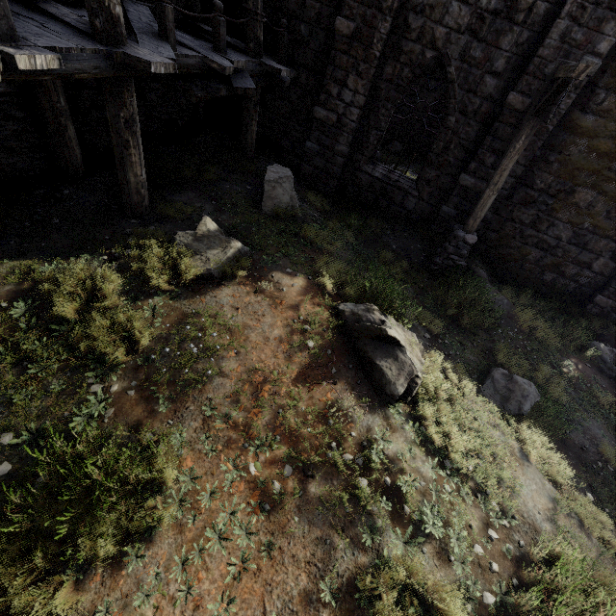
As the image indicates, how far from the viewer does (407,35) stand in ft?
25.4

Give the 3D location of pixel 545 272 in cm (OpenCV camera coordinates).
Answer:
(749, -111, 973)

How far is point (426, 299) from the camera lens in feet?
25.9

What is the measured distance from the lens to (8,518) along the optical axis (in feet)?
8.86

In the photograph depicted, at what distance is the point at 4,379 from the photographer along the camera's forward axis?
3.45 metres

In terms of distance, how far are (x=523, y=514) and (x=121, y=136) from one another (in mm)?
8043

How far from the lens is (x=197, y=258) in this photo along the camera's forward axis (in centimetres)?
533

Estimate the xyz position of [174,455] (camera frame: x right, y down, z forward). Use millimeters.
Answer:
(-1470, 1629, 3396)

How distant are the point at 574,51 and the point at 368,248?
6.05 metres

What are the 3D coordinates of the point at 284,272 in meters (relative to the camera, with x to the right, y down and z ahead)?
(-0.44, -0.66, 5.77)

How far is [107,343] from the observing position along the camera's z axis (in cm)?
400

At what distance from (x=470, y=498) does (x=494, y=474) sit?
62 centimetres

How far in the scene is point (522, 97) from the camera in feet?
24.4

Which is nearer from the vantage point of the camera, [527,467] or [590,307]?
[527,467]

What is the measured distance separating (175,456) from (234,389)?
3.25 ft

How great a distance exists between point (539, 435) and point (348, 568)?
162 inches

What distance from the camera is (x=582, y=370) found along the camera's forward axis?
7.89 metres

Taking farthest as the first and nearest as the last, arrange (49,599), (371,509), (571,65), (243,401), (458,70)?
(458,70) → (571,65) → (243,401) → (371,509) → (49,599)

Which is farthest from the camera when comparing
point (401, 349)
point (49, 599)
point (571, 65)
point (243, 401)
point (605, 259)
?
point (605, 259)

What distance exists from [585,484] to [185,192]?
369 inches

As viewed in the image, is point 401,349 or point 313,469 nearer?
point 313,469

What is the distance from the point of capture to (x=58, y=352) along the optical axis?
391 centimetres

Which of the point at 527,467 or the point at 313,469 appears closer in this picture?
the point at 313,469
